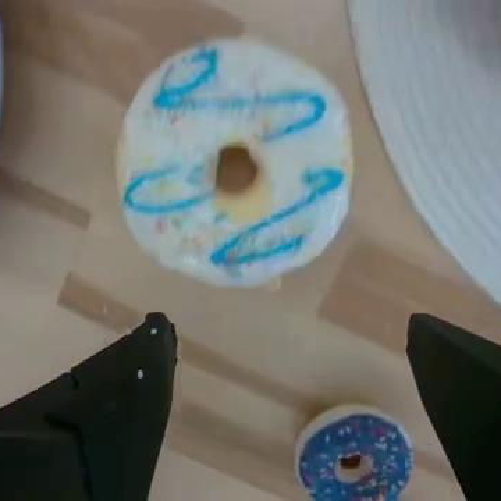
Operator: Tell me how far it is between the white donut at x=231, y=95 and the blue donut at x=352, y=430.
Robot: 139 mm
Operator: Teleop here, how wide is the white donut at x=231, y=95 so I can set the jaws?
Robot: 78 mm
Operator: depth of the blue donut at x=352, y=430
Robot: 185 mm
